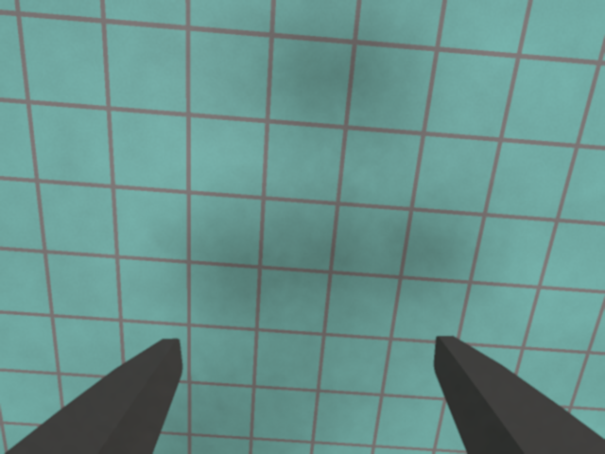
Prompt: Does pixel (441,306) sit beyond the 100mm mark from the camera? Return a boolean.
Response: True

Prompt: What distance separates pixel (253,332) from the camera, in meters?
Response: Roughly 0.226m

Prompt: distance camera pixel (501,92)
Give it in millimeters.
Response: Roughly 189mm

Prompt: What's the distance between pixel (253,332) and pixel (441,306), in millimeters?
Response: Roughly 104mm

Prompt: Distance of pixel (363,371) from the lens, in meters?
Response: Roughly 0.233m

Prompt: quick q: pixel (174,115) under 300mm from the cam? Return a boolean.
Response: True

